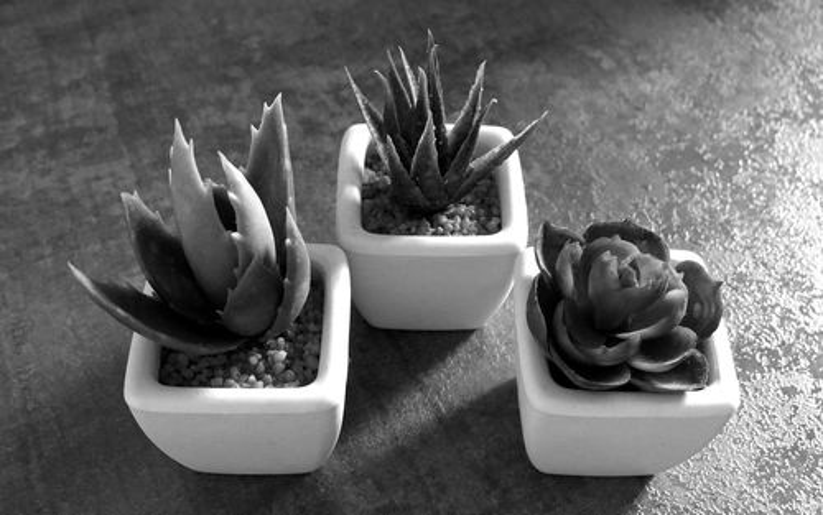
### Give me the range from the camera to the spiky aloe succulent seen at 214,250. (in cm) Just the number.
44.1

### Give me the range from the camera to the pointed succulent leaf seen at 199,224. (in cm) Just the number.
43.7

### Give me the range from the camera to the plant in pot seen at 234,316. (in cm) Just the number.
44.6

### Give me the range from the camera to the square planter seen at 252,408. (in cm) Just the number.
44.3

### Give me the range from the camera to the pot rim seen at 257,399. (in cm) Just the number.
44.2

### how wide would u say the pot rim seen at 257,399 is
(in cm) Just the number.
6.4

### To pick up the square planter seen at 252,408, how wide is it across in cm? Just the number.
6.0

